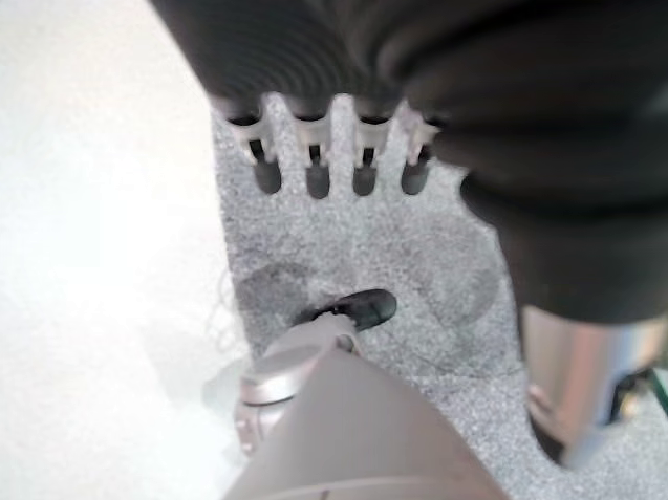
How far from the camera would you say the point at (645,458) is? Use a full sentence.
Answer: In camera coordinates, the point at (645,458) has a depth of 60.2 cm.
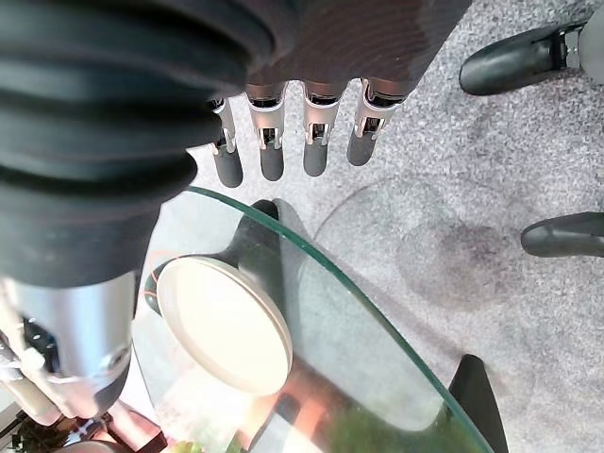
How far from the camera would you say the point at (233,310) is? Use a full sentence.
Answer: In camera coordinates, the point at (233,310) has a depth of 33.3 cm.
